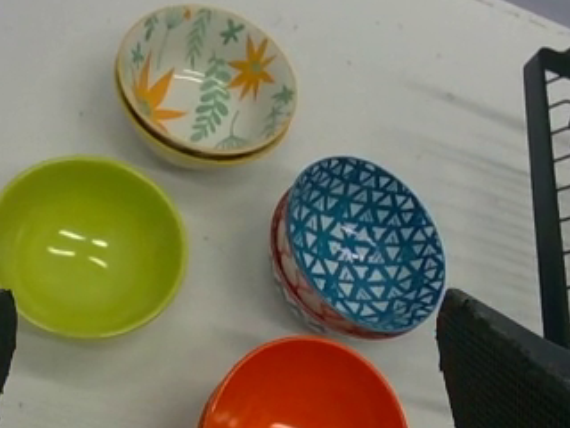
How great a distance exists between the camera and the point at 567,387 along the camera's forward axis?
0.092 m

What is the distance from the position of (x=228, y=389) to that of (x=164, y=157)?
0.167 meters

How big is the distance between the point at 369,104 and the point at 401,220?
147 mm

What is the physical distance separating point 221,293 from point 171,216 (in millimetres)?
74

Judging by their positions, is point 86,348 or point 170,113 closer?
point 86,348

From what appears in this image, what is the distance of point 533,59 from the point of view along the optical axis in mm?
488

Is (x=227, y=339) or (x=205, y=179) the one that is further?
(x=205, y=179)

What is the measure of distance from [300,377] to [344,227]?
0.132 meters

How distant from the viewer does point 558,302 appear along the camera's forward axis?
0.388m

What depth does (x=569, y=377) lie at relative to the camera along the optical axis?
9.6cm

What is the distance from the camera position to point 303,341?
0.368m

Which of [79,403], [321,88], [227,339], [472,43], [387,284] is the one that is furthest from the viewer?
[472,43]

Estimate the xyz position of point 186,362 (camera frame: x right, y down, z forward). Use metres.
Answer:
(-0.061, 0.091, 0.424)

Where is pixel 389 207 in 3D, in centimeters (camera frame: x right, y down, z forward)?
(7.0, -0.4, 47.3)

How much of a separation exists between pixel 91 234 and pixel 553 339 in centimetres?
26.9

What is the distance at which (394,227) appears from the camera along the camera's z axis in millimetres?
475

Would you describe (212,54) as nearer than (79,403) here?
No

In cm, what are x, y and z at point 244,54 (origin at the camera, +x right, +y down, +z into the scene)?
(-2.9, -11.3, 49.5)

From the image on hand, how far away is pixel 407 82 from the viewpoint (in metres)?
0.612

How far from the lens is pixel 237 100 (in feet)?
1.650

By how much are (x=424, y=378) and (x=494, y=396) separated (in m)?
0.377

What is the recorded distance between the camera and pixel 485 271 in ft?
1.778

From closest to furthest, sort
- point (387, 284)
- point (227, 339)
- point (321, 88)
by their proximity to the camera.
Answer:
point (227, 339), point (387, 284), point (321, 88)
